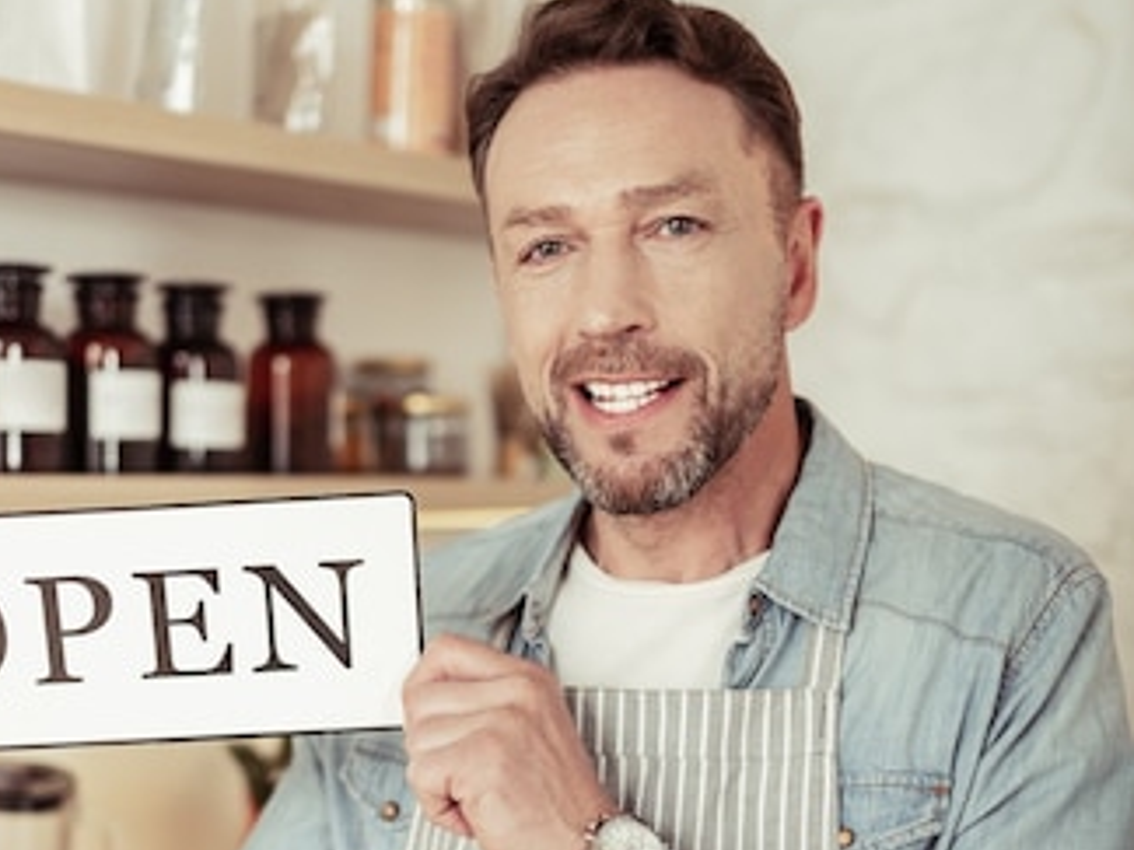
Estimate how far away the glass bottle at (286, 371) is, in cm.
186.6
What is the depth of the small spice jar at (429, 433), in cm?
204.9
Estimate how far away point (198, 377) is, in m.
1.74
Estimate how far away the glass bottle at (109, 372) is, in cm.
168.9
